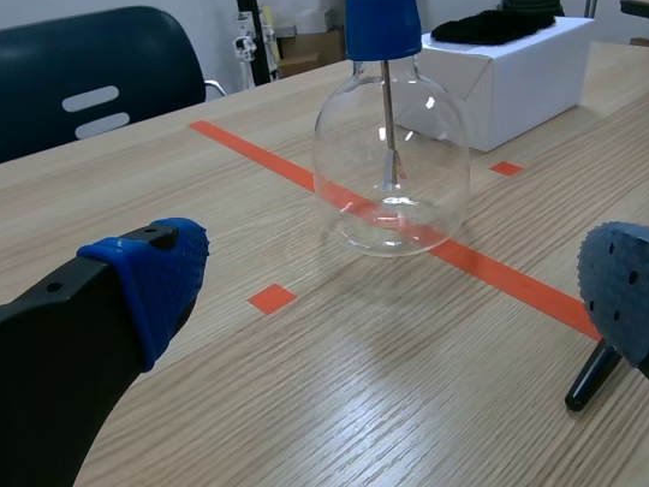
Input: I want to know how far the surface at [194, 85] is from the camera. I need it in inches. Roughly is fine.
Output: About 42 in
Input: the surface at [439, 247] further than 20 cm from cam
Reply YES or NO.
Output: YES
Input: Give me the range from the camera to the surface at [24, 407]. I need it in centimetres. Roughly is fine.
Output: About 7 cm
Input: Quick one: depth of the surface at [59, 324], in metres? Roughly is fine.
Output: About 0.07 m
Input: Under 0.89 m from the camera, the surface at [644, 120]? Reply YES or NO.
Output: YES
